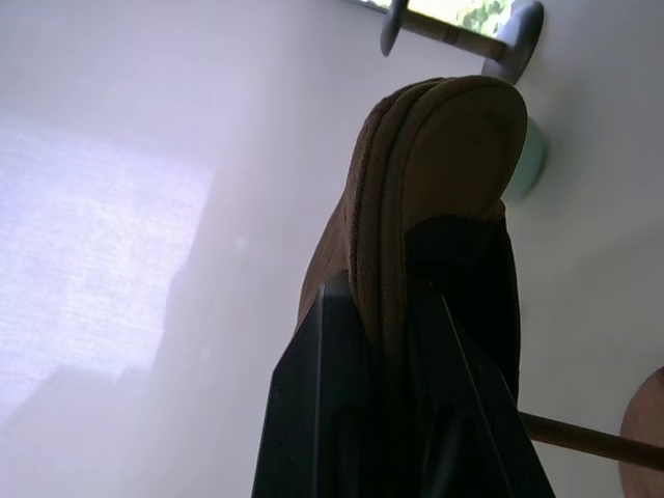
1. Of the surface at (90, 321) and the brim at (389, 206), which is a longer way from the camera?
surface at (90, 321)
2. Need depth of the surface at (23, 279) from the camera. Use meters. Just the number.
0.622
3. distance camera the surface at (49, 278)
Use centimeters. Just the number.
62.6
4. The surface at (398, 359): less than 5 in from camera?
Yes
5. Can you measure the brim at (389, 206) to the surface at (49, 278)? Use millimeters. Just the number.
712
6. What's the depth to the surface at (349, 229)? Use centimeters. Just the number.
7.7
